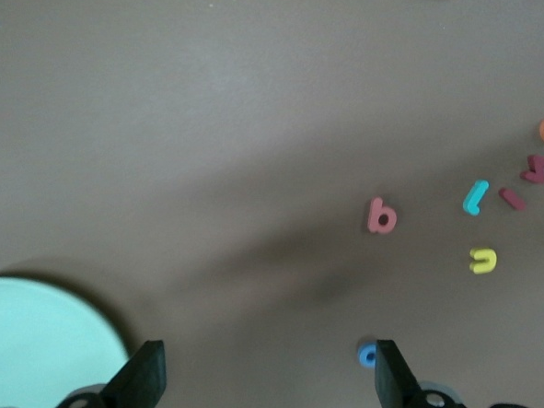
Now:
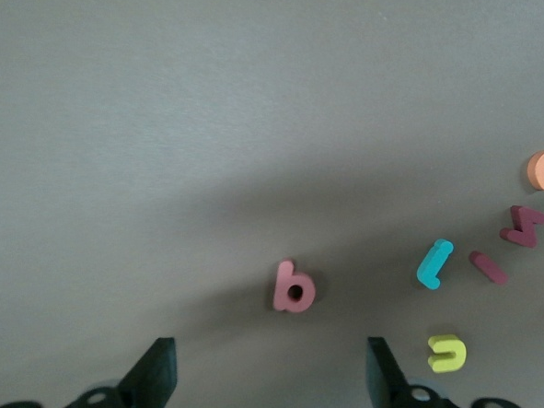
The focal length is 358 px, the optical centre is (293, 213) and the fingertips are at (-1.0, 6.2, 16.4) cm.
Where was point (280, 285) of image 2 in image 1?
[373, 215]
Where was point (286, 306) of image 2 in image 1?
[377, 229]
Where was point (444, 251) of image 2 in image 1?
[482, 188]
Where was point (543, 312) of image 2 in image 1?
out of view
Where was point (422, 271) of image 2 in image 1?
[467, 202]
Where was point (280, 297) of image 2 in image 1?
[373, 223]
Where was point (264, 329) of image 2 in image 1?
[361, 246]
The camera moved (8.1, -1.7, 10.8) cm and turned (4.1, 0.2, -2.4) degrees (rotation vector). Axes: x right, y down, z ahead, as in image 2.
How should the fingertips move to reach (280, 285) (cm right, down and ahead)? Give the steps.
Match in image 1: (373, 215)
Lens distortion: small
Corrected for the turn = (373, 215) rotated by (-4.1, -0.2, 2.4) degrees = (371, 244)
Parallax in x = 371 - 280 = 91 px
Pixels from centre = 371 - 293 = 78 px
Depth = (focal length * move right - pixels from centre * move ahead) / parallax = (358 * 8.1 - 78 * 10.8) / 91 = (2899.8 - 842.4) / 91 = 2057.4 / 91 = 22.6 cm
Right of the camera = (x - centre x) * depth / focal length = (280 - 293) * 22.6 / 358 = -0.8 cm
Down from the camera = (y - centre y) * depth / focal length = (285 - 213) * 22.6 / 358 = 4.5 cm
Offset = (right, down, depth) - fingertips = (-0.8, 4.5, 22.6) - (-1.0, 6.2, 16.4) = (0.2, -1.7, 6.2) cm
Is that point where the fingertips would close? no
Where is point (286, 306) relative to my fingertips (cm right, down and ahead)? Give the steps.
Match in image 1: (377, 229)
Lens distortion: small
Corrected for the turn = (377, 229) rotated by (-4.1, -0.2, 2.4) degrees = (375, 258)
Parallax in x = 375 - 286 = 89 px
Pixels from centre = 375 - 293 = 82 px
Depth = (focal length * move right - pixels from centre * move ahead) / parallax = (358 * 8.1 - 82 * 10.8) / 89 = (2899.8 - 885.6) / 89 = 2014.2 / 89 = 22.6 cm
Right of the camera = (x - centre x) * depth / focal length = (286 - 293) * 22.6 / 358 = -0.4 cm
Down from the camera = (y - centre y) * depth / focal length = (306 - 213) * 22.6 / 358 = 5.9 cm
Offset = (right, down, depth) - fingertips = (-0.4, 5.9, 22.6) - (-1.0, 6.2, 16.4) = (0.6, -0.3, 6.2) cm
Is that point where the fingertips would close? no
